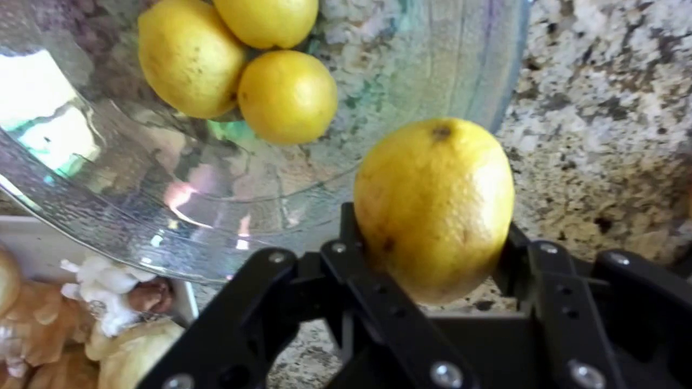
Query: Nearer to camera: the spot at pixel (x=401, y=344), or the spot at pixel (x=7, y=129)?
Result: the spot at pixel (x=401, y=344)
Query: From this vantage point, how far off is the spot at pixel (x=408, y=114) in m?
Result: approximately 0.293 m
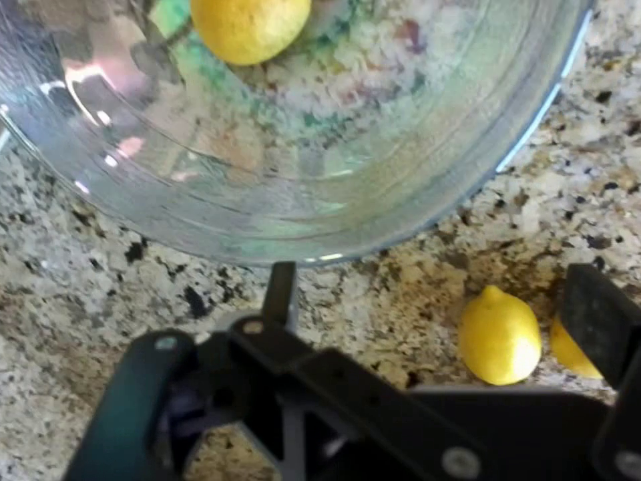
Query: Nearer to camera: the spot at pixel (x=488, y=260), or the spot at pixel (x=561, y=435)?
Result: the spot at pixel (x=561, y=435)
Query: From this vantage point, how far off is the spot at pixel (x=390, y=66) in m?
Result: approximately 0.303 m
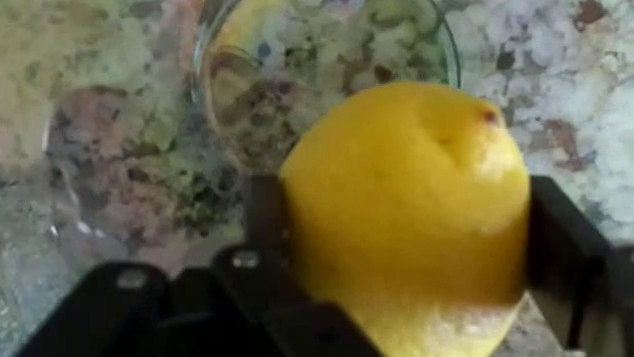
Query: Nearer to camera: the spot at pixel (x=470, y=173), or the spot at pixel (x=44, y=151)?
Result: the spot at pixel (x=470, y=173)
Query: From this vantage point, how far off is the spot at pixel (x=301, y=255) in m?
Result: approximately 0.155 m
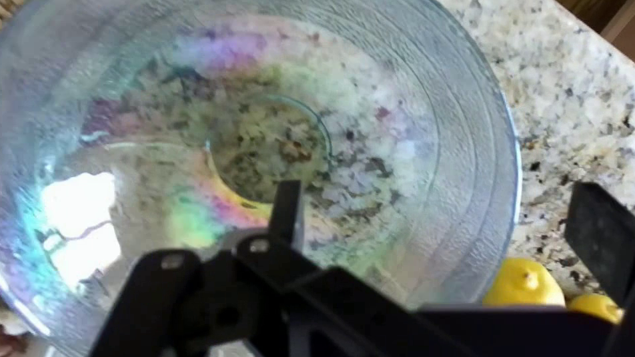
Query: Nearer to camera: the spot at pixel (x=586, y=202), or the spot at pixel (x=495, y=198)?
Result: the spot at pixel (x=586, y=202)
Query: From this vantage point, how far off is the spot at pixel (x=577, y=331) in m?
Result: approximately 0.089 m
